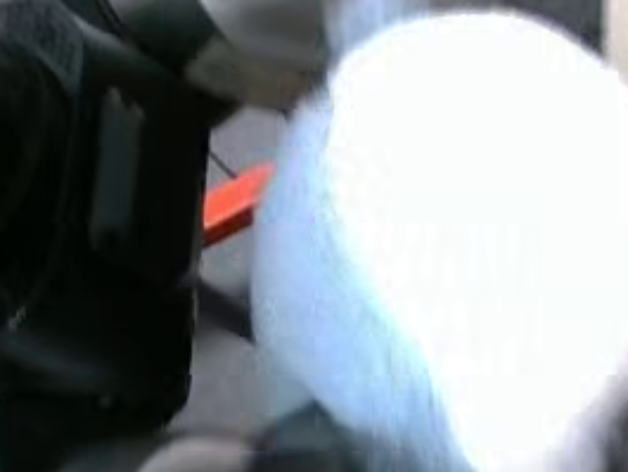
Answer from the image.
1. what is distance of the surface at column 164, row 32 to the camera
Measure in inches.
14.8
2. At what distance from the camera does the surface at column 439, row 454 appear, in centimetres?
8.1
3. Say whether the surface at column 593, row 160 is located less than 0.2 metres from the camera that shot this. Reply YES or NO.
YES
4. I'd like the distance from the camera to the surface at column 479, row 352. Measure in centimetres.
8.3
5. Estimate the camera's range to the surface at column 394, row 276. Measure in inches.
3.4
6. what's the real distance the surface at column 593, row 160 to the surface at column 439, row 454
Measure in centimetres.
3.5
